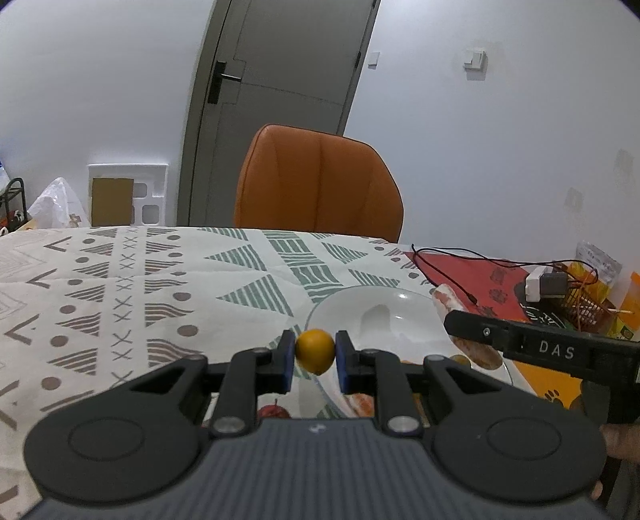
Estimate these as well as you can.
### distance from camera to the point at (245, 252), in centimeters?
38.7 cm

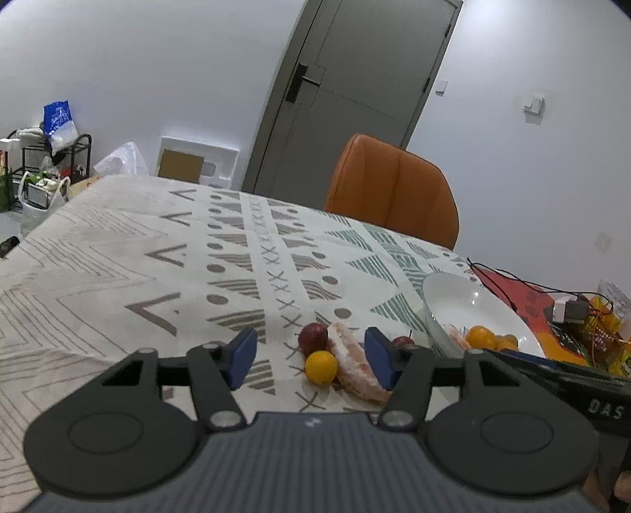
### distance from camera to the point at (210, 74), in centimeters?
125.2 cm

